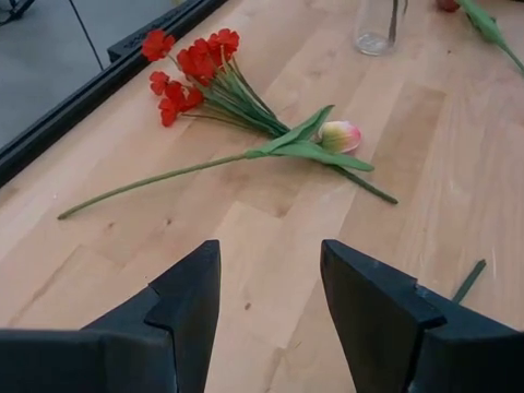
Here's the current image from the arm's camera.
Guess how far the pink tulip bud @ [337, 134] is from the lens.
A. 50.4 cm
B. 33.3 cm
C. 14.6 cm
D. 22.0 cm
B.

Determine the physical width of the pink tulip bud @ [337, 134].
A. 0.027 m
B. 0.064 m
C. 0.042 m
C.

